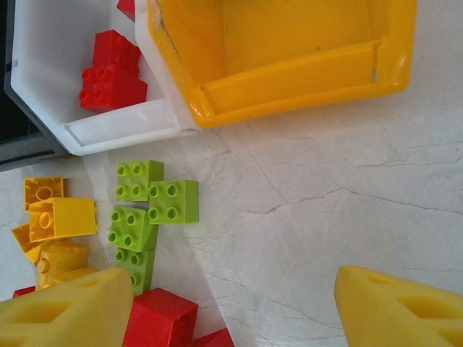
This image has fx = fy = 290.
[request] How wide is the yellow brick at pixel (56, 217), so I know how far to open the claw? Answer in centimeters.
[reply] Looks like 3.2 cm.
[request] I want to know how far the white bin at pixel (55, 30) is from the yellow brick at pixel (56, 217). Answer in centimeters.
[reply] ~14.6 cm
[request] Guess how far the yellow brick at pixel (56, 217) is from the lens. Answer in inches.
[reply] The camera is 8.7 in from the yellow brick at pixel (56, 217).
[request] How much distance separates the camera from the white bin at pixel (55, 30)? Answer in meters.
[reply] Somewhere near 0.220 m.
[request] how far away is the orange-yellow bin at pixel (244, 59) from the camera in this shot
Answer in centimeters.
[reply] Around 20.7 cm.
